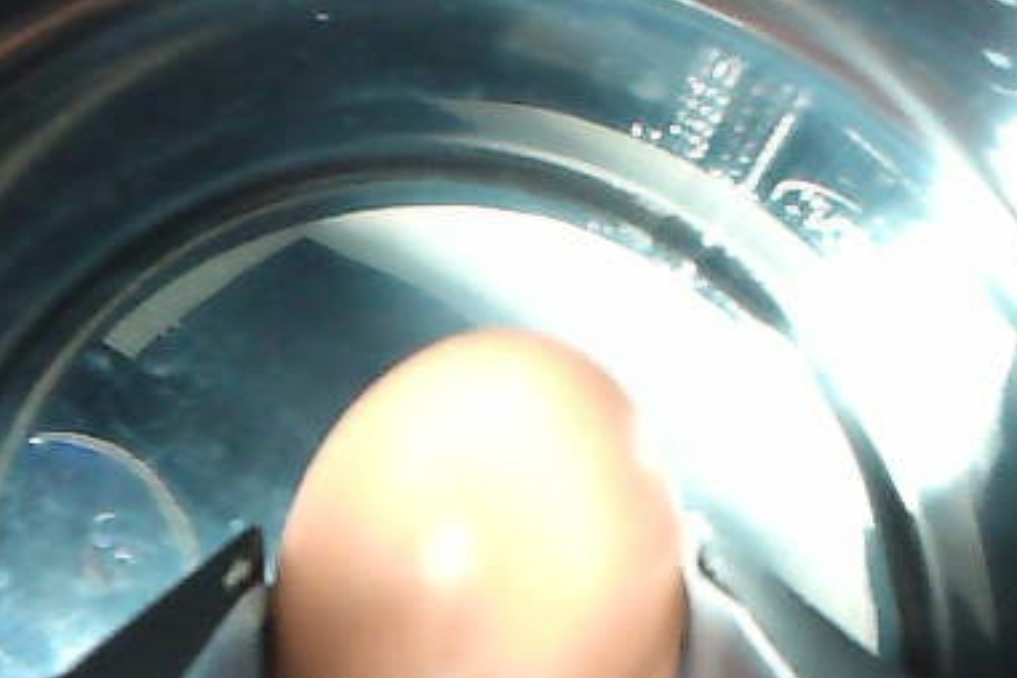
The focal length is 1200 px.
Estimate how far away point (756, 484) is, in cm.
18.6
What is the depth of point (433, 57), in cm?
17.7
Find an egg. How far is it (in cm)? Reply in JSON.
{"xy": [476, 591], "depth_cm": 10.4}
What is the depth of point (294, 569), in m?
0.116
